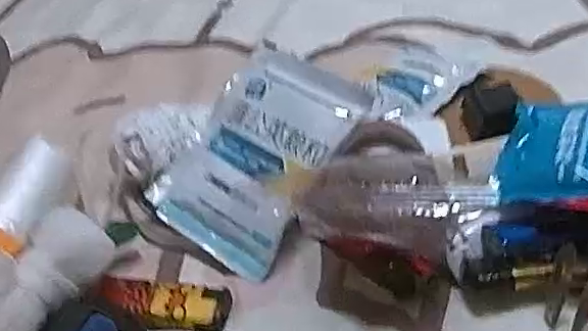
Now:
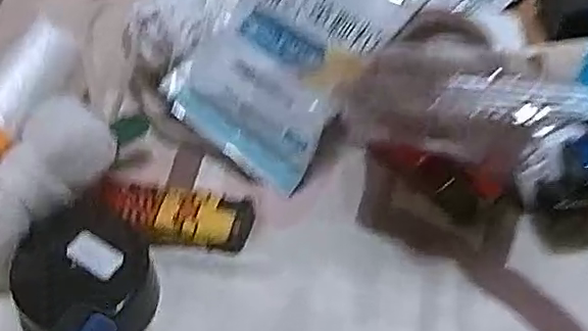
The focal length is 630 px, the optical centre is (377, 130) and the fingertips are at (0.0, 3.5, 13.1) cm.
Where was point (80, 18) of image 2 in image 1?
[68, 136]
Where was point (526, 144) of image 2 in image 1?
[451, 230]
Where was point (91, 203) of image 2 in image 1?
[95, 297]
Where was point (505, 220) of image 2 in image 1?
[439, 292]
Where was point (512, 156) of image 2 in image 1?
[441, 241]
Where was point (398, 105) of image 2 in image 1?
[342, 209]
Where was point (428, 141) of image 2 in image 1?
[370, 234]
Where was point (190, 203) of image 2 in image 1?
[178, 294]
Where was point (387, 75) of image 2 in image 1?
[333, 184]
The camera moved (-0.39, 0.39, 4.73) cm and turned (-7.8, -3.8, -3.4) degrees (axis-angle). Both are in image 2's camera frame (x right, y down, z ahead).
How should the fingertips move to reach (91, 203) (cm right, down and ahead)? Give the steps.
Match in image 1: (95, 297)
Lens distortion: too large to triangulate
Depth by eye ≈ 20.0 cm
Right of the camera ≈ -9.9 cm
Down from the camera ≈ 2.5 cm
Offset = (right, down, depth) - fingertips = (-9.9, 2.5, 20.0) - (0.0, 3.5, 13.1) = (-9.9, -1.0, 6.9) cm
Between the fingers? no
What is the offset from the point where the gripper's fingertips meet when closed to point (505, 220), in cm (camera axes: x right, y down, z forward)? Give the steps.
Match in image 1: (439, 292)
Lens distortion: small
Corrected for the turn = (439, 292) rotated by (7.8, 3.8, 3.4) degrees = (472, 209)
Disparity in x = 472 - 505 = -33 px
Pixels from centre = 472 - 377 = 95 px
Depth = (focal length × move right - pixels from centre × move ahead) / disparity = (630 × (-0.39) - 95 × 4.73) / (-33) = (-245.7 - 449.35) / (-33) = -695.05 / (-33) = 21.1 cm
Right of the camera = (x - centre x) × depth / focal length = (505 - 377) × 21.1 / 630 = 4.3 cm
Down from the camera = (y - centre y) × depth / focal length = (220 - 130) × 21.1 / 630 = 3.0 cm
Offset = (right, down, depth) - fingertips = (4.3, 3.0, 21.1) - (0.0, 3.5, 13.1) = (4.3, -0.5, 8.0) cm
Between the fingers? no
